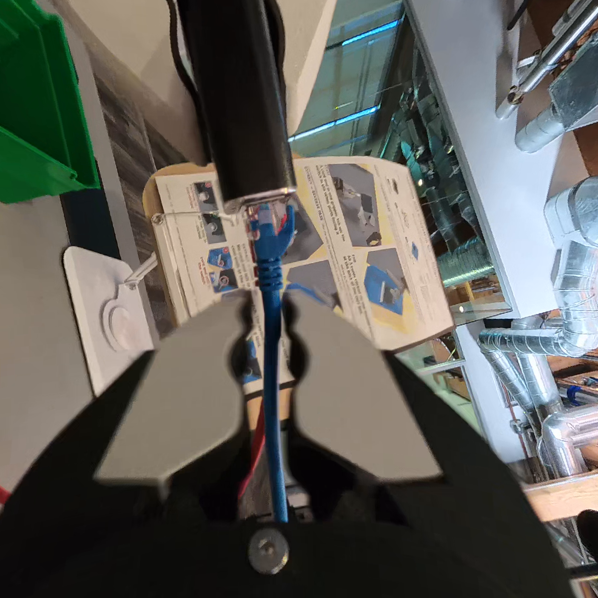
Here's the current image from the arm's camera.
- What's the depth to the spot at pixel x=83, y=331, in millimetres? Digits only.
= 402
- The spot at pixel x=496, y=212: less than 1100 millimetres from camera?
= No
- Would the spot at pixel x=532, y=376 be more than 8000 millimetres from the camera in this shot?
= No
